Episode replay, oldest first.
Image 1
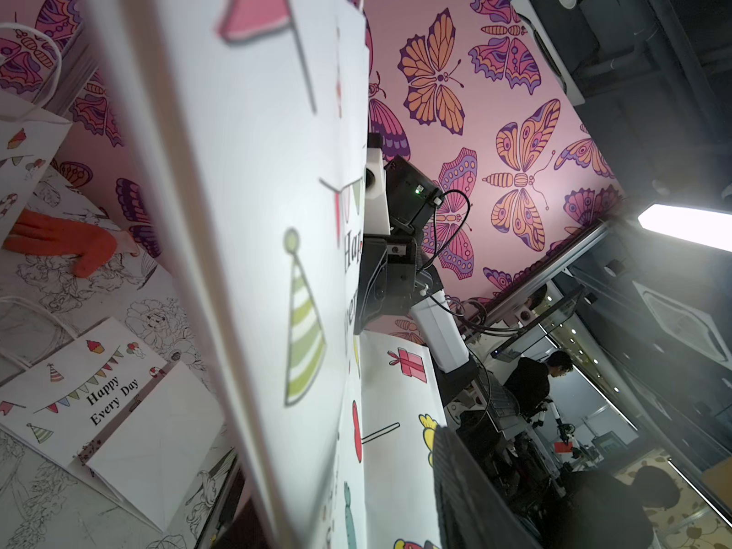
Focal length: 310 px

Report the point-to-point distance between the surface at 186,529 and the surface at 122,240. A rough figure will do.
21 in

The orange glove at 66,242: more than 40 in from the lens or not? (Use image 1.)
No

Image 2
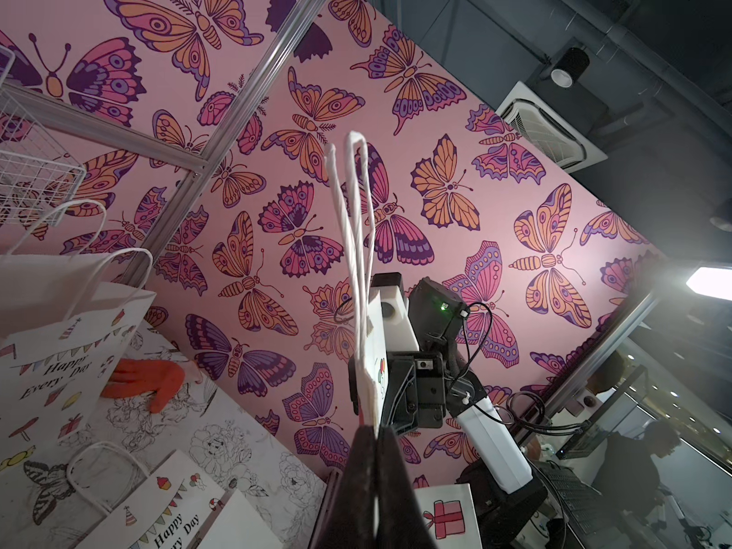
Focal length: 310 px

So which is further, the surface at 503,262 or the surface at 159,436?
The surface at 503,262

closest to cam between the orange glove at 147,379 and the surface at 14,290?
The surface at 14,290

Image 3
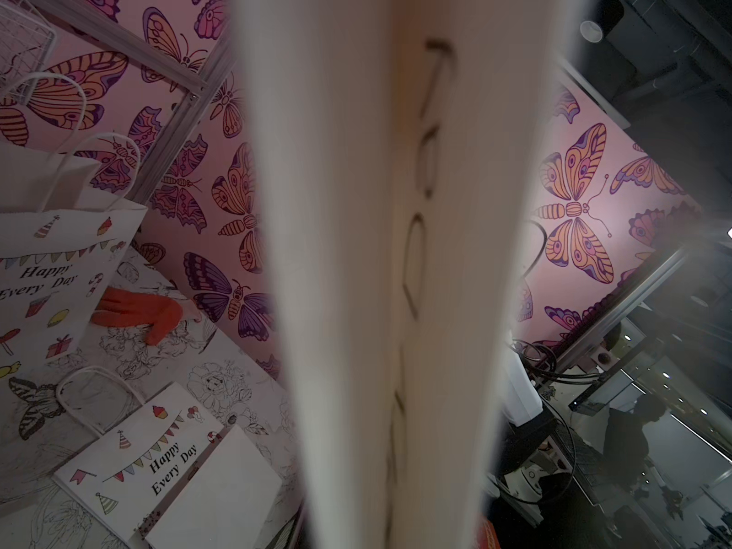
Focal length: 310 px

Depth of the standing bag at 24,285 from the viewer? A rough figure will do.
14 in

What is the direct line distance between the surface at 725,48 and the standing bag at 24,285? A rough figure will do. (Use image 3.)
102 in

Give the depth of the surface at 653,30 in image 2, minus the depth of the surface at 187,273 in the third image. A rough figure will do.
31 in

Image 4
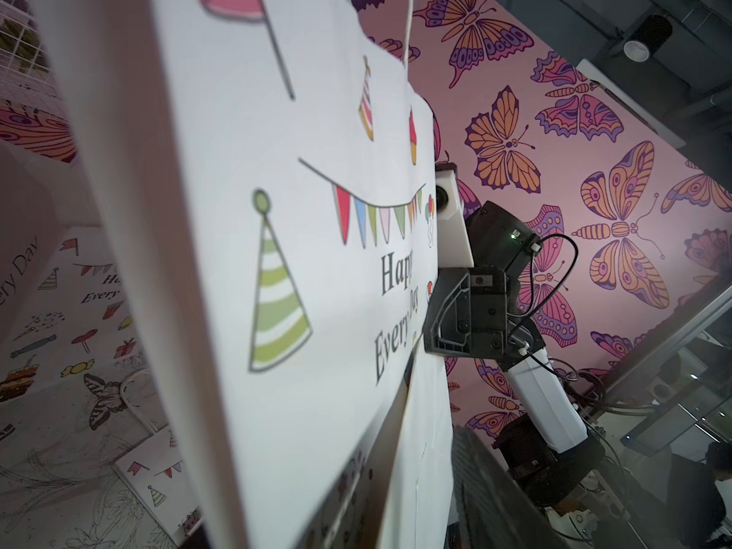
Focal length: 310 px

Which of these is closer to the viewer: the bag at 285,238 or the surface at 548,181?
The bag at 285,238

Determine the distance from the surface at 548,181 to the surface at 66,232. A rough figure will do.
31 in

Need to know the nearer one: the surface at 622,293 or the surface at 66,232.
The surface at 66,232

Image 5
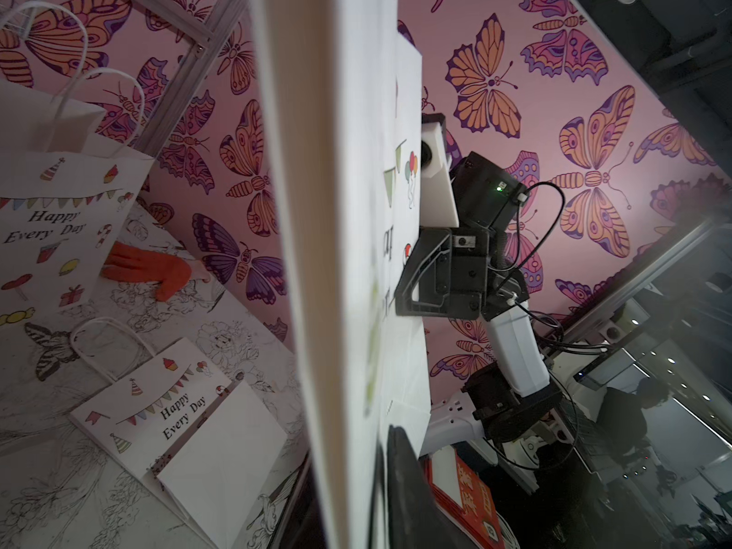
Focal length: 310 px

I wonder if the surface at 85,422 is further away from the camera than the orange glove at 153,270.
No

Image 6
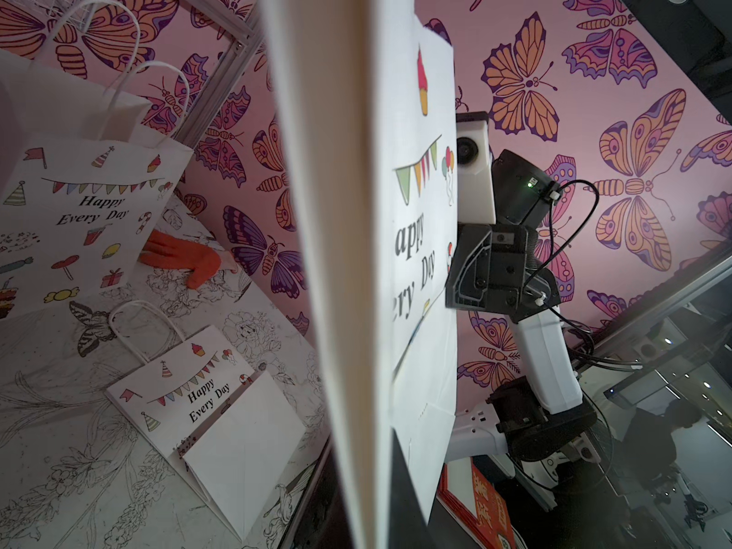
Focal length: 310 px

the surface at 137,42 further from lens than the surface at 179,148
Yes

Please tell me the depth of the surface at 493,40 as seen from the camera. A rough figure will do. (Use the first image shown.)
24 in

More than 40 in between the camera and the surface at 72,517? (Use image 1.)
No

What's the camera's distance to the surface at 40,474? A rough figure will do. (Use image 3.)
15 in

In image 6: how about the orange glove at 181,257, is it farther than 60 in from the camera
No

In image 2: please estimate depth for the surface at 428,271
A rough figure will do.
29 in

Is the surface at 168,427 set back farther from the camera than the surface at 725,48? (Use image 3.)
No

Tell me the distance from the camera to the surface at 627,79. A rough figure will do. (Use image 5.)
23 in

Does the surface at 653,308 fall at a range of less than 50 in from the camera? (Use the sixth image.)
Yes

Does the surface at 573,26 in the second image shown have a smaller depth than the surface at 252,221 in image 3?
No

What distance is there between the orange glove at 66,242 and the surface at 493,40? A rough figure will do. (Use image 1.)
35 in

